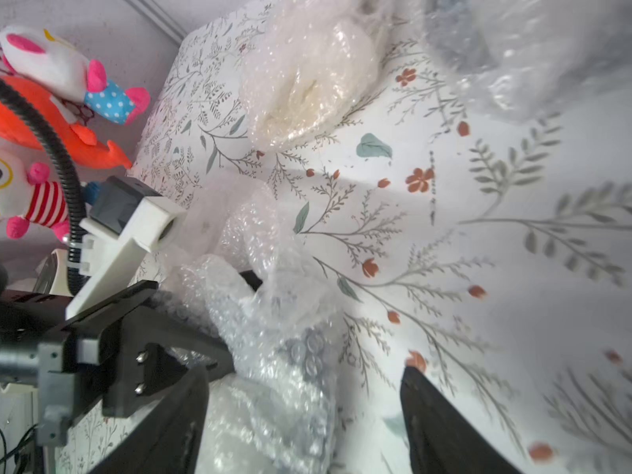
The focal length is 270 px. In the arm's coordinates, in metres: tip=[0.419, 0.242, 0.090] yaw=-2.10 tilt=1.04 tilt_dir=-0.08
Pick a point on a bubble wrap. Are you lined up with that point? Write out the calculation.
Bubble wrap: pixel (271, 410)
Spot straight below the gripper: (384, 376)
Error right in the picture ~ -0.059 m
Error up in the picture ~ -0.018 m
Picture right, in the arm's axes = (cos(yaw), sin(yaw)) = (cos(-2.10), sin(-2.10)) = (-0.505, -0.863)
Picture up, in the arm's axes = (-sin(yaw), cos(yaw)) = (0.863, -0.505)
Move = error right * picture right + error up * picture up = -0.059 * (-0.505, -0.863) + (-0.018) * (0.863, -0.505) = (0.014, 0.060) m
New position = tip + move = (0.419, 0.242) + (0.014, 0.060) = (0.433, 0.302) m
Length of the move = sqrt(0.014**2 + 0.060**2) = 0.062 m
Lined up (within 0.02 m)? 0.062 >= 0.02, so no
